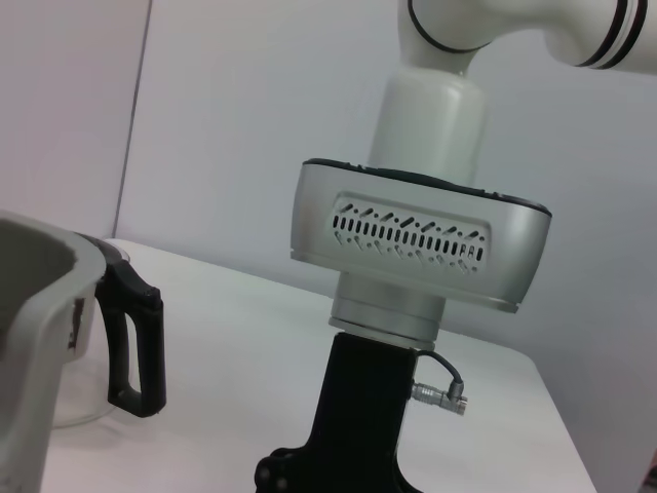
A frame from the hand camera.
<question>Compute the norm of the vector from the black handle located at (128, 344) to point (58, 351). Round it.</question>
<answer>Taking depth into account, the black handle located at (128, 344) and point (58, 351) are 10 inches apart.</answer>
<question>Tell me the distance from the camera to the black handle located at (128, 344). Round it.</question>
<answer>The estimated depth of the black handle located at (128, 344) from the camera is 18 inches.</answer>
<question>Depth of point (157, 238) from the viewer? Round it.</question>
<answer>From the lens, point (157, 238) is about 33 inches away.</answer>
